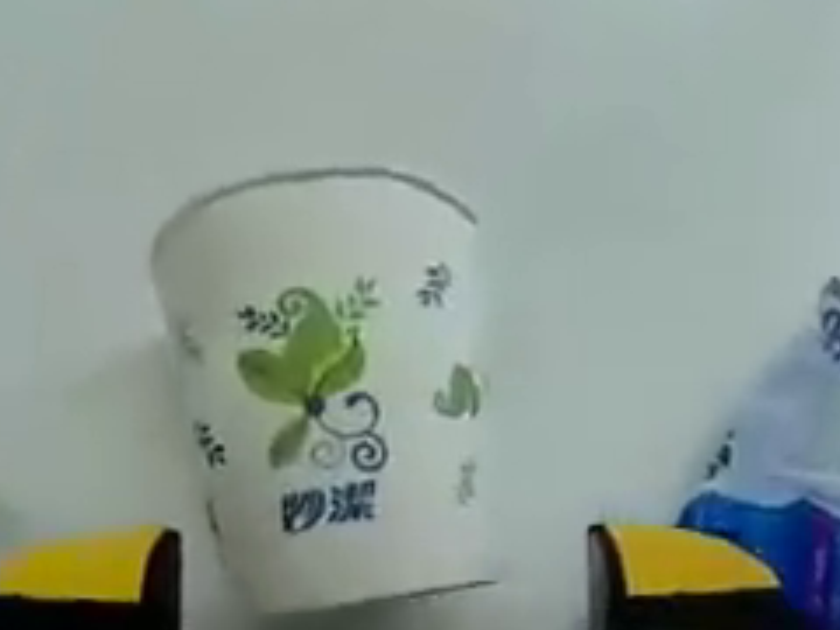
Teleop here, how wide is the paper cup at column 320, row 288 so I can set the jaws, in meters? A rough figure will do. Maybe 0.06 m.
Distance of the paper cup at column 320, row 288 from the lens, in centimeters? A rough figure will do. It's roughly 13 cm from the lens.
